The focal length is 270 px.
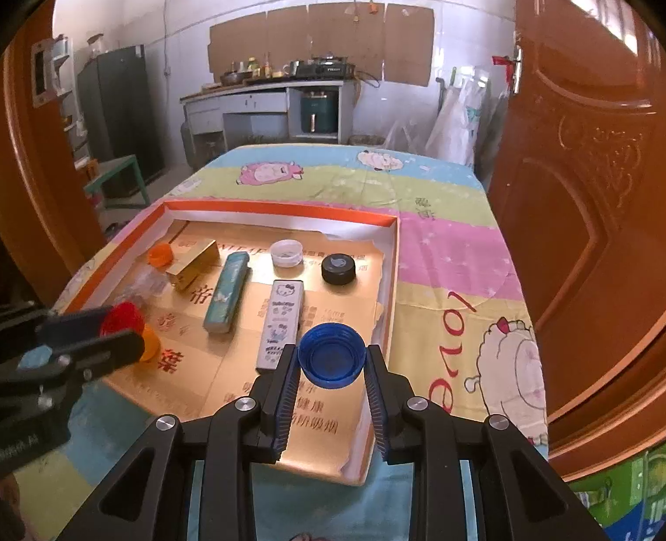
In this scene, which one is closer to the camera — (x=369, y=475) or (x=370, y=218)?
(x=369, y=475)

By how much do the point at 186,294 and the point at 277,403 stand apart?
0.616ft

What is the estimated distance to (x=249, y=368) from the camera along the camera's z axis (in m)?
0.174

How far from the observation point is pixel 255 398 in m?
0.080

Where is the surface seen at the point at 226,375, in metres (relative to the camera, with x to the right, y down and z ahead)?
(-0.076, 0.073, 0.170)

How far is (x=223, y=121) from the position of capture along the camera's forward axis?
1563mm

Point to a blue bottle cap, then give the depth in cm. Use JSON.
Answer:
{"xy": [331, 355], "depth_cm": 12.1}

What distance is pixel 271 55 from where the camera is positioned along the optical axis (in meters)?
1.576

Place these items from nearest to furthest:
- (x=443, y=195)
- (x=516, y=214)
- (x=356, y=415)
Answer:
(x=356, y=415) → (x=443, y=195) → (x=516, y=214)

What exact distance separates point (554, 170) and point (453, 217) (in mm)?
424

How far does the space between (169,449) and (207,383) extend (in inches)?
4.91

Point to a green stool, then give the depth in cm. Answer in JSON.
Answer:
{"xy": [141, 180], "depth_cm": 127.4}

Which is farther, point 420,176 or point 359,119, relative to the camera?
point 359,119

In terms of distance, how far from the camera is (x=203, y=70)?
5.636ft

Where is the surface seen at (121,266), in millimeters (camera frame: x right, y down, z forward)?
(-245, -8, 244)

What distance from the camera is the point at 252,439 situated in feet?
0.216

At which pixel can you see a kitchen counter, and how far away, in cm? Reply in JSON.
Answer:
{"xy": [269, 101], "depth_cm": 140.9}

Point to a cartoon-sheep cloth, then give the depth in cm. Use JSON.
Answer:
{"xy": [453, 254], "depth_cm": 27.1}

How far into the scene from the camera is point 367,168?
438 mm

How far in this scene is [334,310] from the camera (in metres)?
0.209
